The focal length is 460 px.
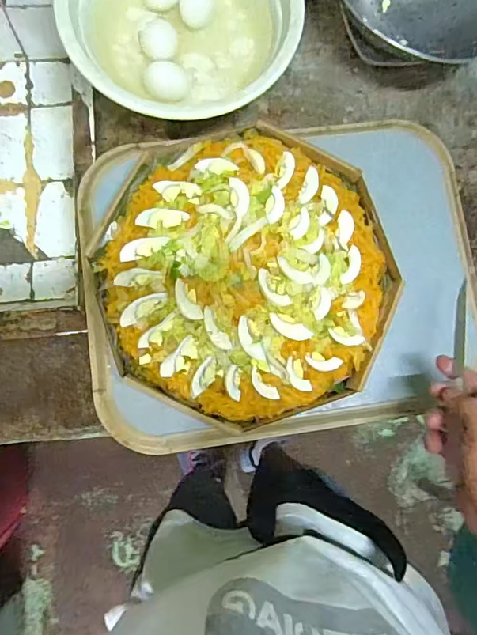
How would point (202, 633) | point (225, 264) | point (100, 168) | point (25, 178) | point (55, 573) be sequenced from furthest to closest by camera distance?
point (55, 573) > point (25, 178) > point (100, 168) > point (225, 264) > point (202, 633)

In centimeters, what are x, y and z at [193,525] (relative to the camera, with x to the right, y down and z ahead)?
(-4.7, 21.5, 49.9)

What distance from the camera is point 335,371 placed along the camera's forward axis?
48.6cm

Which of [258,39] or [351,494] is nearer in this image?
[258,39]

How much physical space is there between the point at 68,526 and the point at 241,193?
1.15 metres

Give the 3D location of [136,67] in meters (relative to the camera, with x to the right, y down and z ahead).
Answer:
(-0.120, -0.295, 0.523)

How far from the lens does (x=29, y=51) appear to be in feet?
2.03

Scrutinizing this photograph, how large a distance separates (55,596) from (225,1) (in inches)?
53.43

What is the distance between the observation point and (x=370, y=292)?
50.5 cm

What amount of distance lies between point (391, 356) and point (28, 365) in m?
0.41

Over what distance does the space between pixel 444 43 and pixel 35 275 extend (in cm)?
60.1

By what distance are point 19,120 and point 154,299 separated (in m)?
0.39

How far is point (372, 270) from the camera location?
505 millimetres

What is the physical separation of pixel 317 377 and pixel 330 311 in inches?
2.69

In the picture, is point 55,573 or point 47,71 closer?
point 47,71

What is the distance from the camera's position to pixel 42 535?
1.26 m

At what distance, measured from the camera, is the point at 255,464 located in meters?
1.20

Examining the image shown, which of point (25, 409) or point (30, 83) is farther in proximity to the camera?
point (30, 83)

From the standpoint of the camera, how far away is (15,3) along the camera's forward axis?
549mm

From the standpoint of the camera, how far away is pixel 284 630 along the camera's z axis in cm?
31.9

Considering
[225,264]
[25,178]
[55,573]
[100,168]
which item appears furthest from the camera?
[55,573]

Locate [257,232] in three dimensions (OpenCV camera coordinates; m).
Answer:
(0.019, -0.090, 0.477)

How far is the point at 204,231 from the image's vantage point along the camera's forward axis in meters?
0.47
